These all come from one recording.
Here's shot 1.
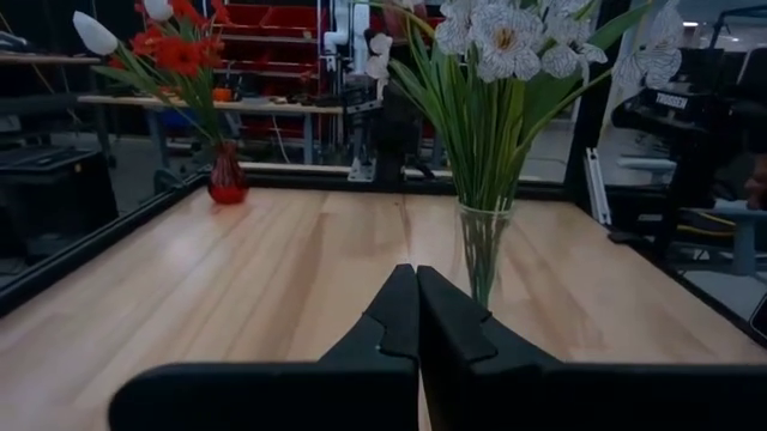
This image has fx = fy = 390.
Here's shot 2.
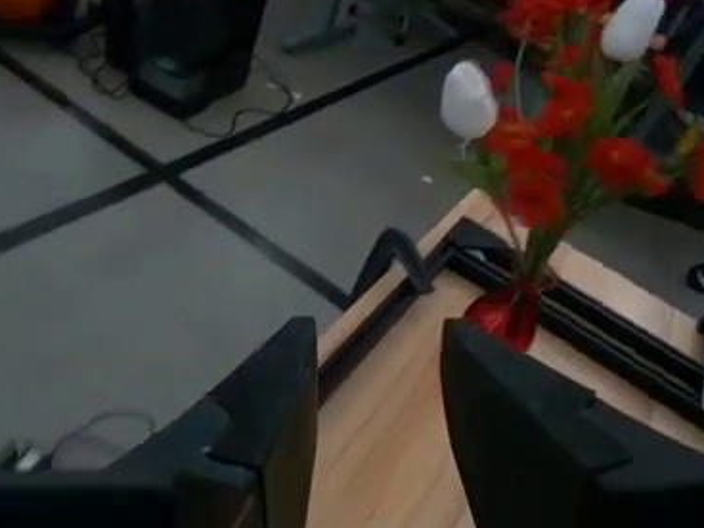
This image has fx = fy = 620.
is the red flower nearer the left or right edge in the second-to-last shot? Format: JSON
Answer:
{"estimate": "left"}
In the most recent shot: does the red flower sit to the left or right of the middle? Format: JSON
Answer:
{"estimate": "right"}
